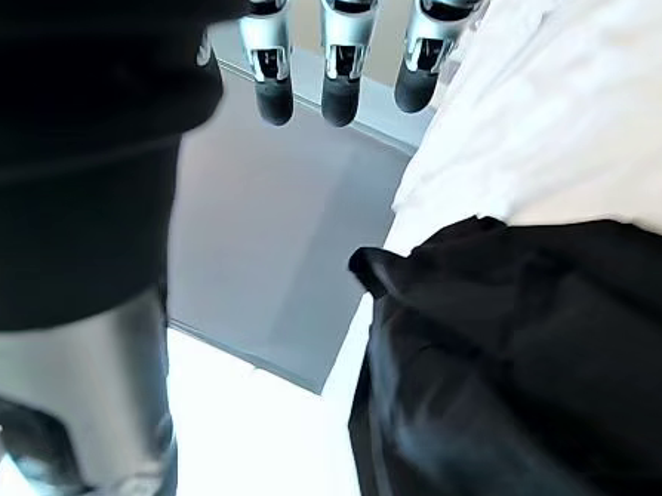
Point (653, 416) or point (490, 293): which one is farther away from the camera? Tell me briefly.
Of the pair point (653, 416) and point (490, 293), the one farther out is point (490, 293).

Measure how far point (141, 473) and point (368, 492) are from each other. Tell me briefly.
The vector from point (141, 473) to point (368, 492) has a length of 28.5 cm.

Which is the closer of the two, point (141, 473) or point (530, 104)? Tell me briefly.
Comparing point (141, 473) with point (530, 104), the nearer to the camera is point (141, 473).

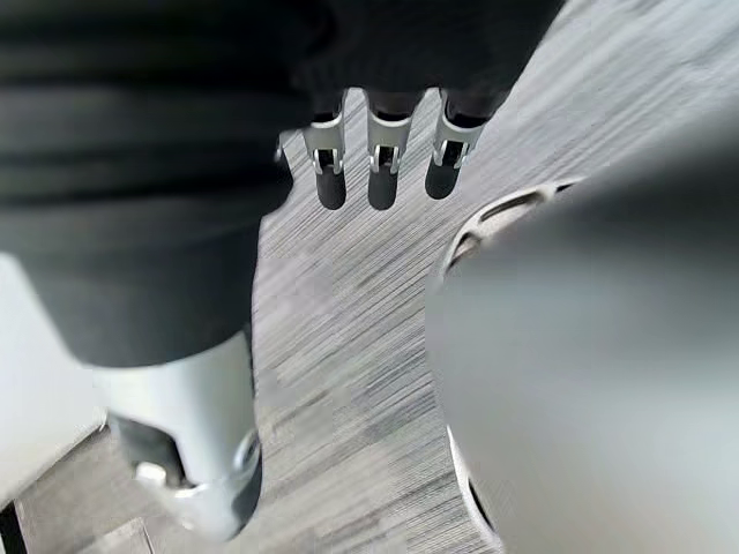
Point (120, 284) or point (687, 180): which one is farther away from the camera? Tell me briefly.
Of the pair point (120, 284) and point (687, 180), the one farther out is point (687, 180).

Measure how far point (303, 237) and point (603, 136) are from each other. Tell me briefly.
The vector from point (303, 237) to point (603, 136) has a length of 50.5 cm.

Which is the closer of the two, point (707, 252) or point (303, 237)? Tell me briefly.
Comparing point (707, 252) with point (303, 237), the nearer to the camera is point (707, 252).

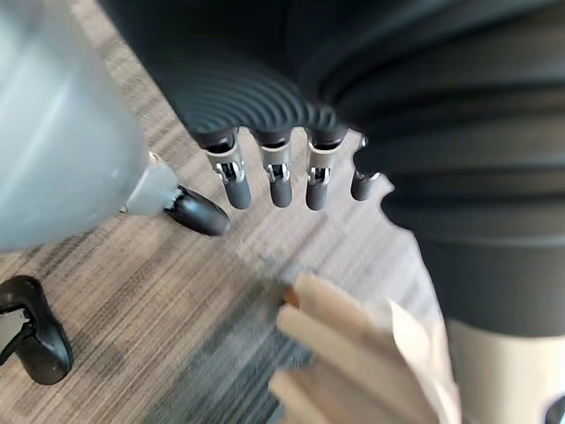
Point (524, 388) or point (156, 217): which one is farther away from the camera? Tell me briefly.
Of the pair point (524, 388) and point (156, 217), the one farther out is point (156, 217).

Measure how far point (243, 341) and point (175, 246) are from each other. Tell me briefly.
The vector from point (243, 341) to point (175, 246) has a length of 23.7 cm.

Which is the closer of the two, point (243, 341) or point (71, 274)? Tell me briefly.
Comparing point (243, 341) with point (71, 274), the nearer to the camera is point (71, 274).

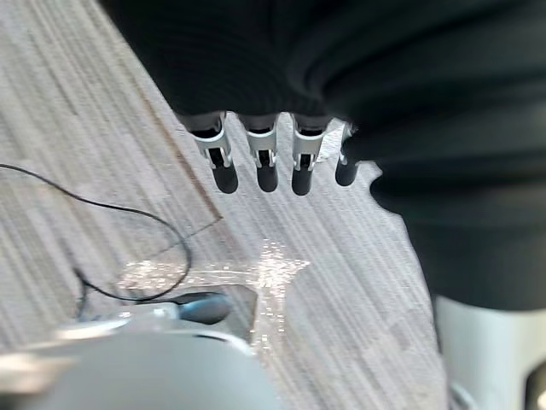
Point (308, 81) or point (20, 396): which one is farther away from the camera? Tell me briefly.
Of the pair point (308, 81) and point (20, 396), the one farther out is point (20, 396).

Measure how far point (95, 146) and point (20, 396) are from each other. Tell me briefly.
The vector from point (95, 146) to point (20, 396) has a length of 60.9 cm.

Which is the closer of the two, point (481, 318) or point (95, 146)? Tell me briefly.
Comparing point (481, 318) with point (95, 146), the nearer to the camera is point (481, 318).

